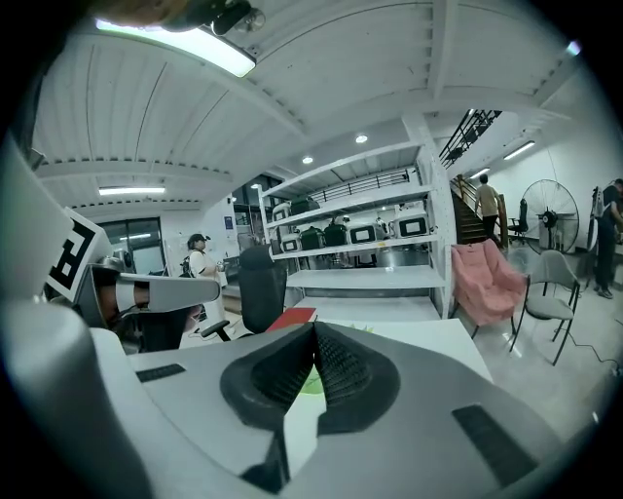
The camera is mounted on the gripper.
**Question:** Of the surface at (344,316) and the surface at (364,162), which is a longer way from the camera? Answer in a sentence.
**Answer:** Ranking the surface at (344,316) and the surface at (364,162) by depth, the farther comes out as the surface at (344,316).

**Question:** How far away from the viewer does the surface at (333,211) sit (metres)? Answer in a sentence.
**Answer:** The distance between the lens and the surface at (333,211) is 1.50 m.

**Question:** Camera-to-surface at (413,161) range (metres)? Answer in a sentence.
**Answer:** From where the picture was taken, the surface at (413,161) is about 1.38 m away.

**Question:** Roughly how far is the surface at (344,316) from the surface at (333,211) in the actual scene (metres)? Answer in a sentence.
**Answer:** The estimated distance from the surface at (333,211) to the surface at (344,316) is 1.30 m.

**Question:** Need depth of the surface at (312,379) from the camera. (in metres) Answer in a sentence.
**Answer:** The surface at (312,379) is at a depth of 0.36 m.

